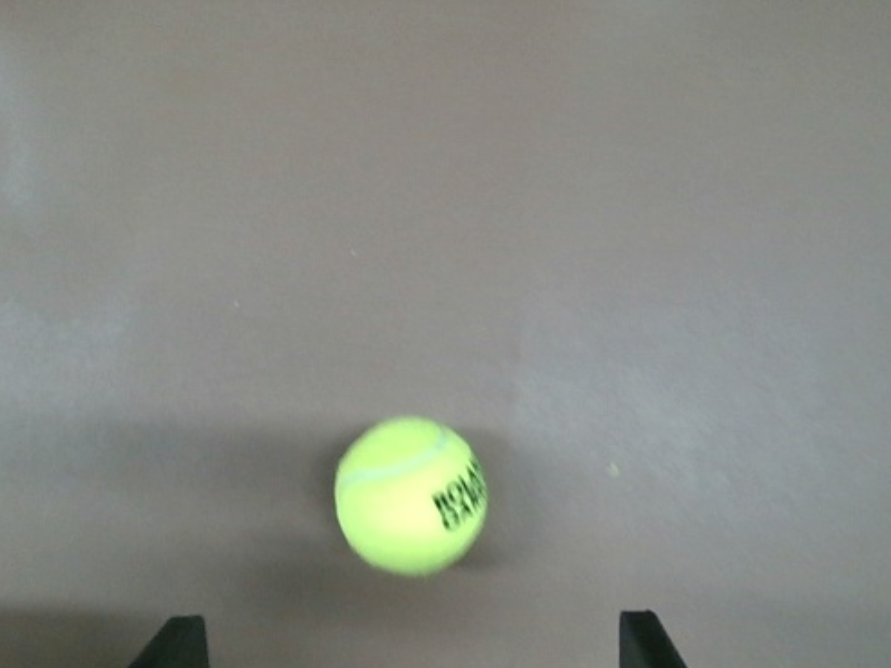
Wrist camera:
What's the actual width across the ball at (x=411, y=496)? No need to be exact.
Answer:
Around 65 millimetres, I'd say.
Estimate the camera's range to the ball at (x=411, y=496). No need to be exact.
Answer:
Estimated at 288 millimetres.
